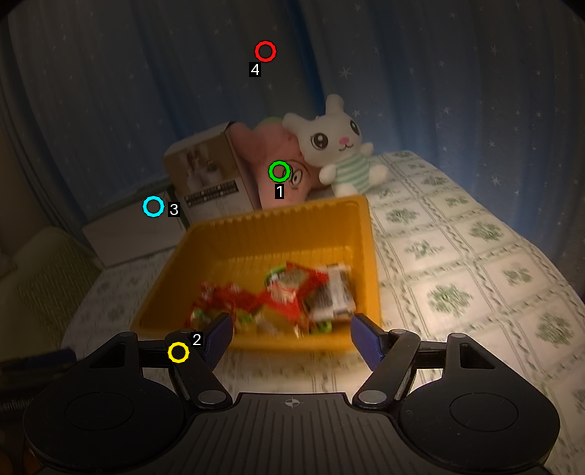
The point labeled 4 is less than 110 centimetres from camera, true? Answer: yes
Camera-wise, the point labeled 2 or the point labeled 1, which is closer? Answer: the point labeled 2
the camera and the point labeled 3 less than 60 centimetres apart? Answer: yes
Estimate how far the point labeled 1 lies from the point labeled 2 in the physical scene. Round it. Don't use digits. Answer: forty-three centimetres
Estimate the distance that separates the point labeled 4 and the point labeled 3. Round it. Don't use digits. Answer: forty-one centimetres
